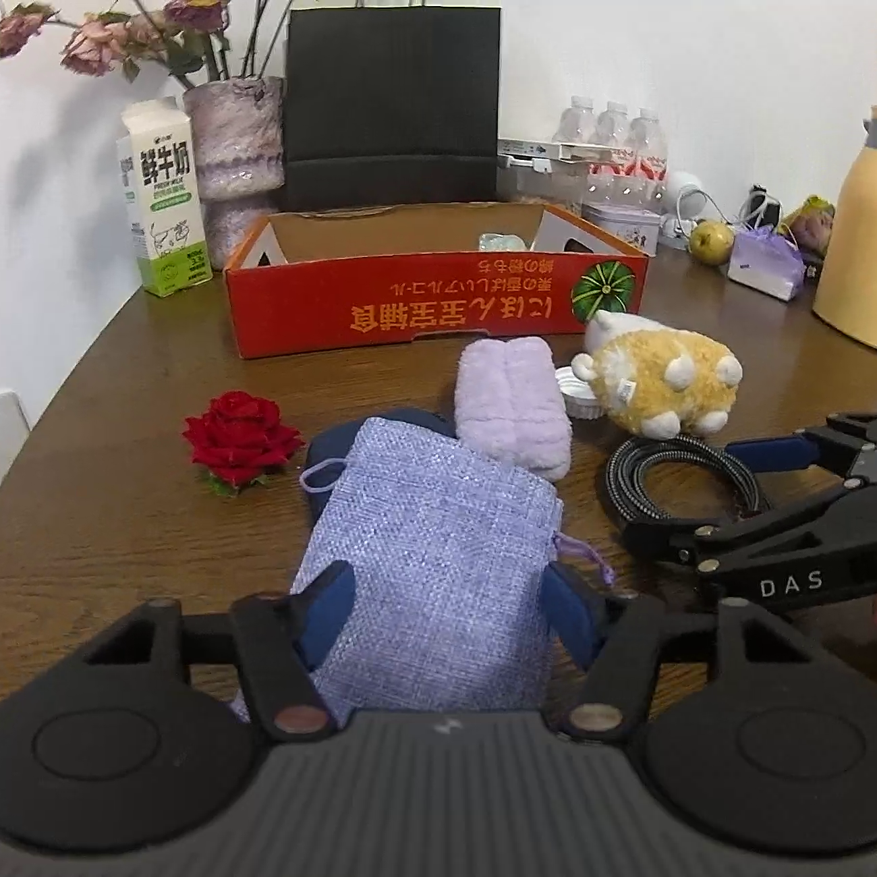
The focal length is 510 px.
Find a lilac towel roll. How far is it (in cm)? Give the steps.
Pixel: (508, 400)
Edge pixels: (455, 412), (564, 408)
Apparent span = sqrt((564 - 455)^2 + (412 - 408)^2) = 109 px
Real span: about 5.3 cm
Depth = focal length * real span / apparent span = 510 * 5.3 / 109 = 24.8 cm
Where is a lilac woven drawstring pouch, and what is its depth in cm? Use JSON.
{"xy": [444, 534], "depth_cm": 16.3}
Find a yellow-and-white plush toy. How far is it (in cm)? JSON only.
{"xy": [662, 382], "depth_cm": 23.4}
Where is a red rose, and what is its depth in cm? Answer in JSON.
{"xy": [238, 440], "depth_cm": 23.3}
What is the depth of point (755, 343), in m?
0.421
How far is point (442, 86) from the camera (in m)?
0.477
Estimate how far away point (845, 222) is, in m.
0.428
